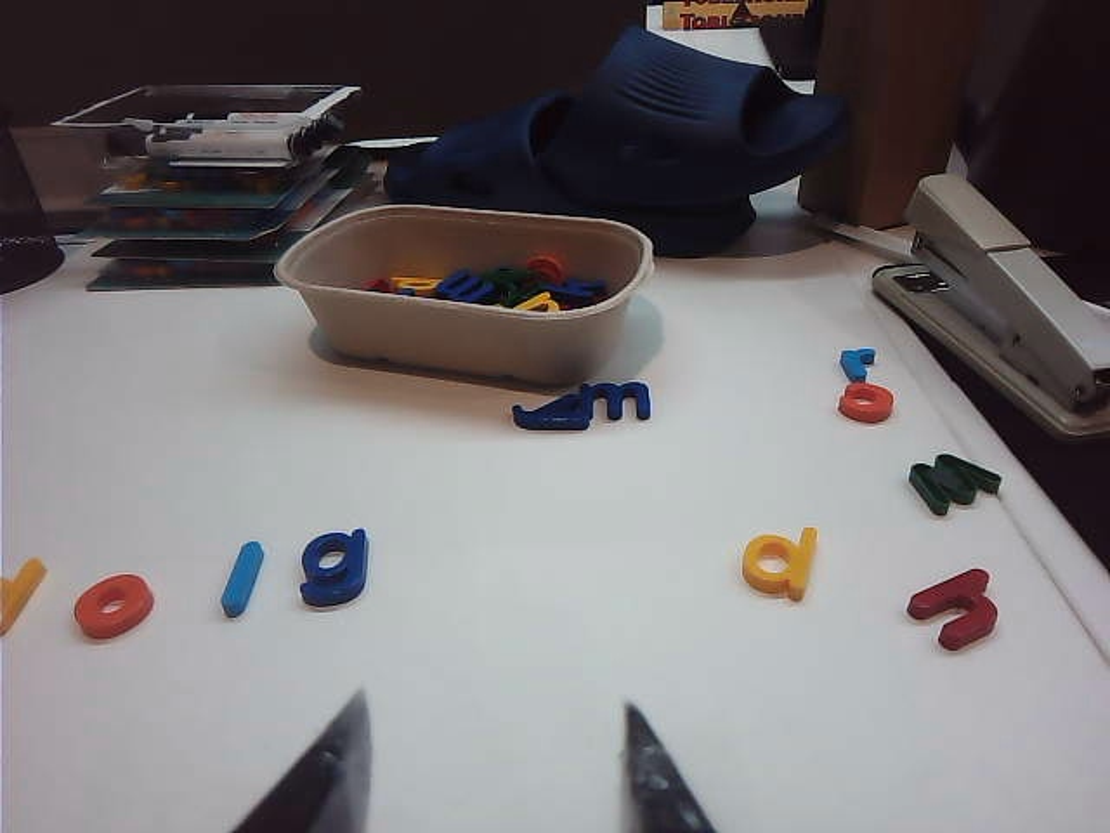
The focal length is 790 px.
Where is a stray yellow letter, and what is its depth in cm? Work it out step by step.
Pixel: (781, 563)
Opposite edges: (742, 551), (812, 565)
Apparent size = sqrt((812 - 742)**2 + (565 - 551)**2) = 71 px
True size ~ 2.4 cm
Depth = focal length * true size / apparent size = 790 * 2.4 / 71 = 26.7 cm
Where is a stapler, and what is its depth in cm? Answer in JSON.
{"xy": [1017, 304], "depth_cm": 35.3}
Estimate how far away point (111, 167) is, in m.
0.534
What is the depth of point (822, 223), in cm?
52.9
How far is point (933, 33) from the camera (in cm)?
45.7
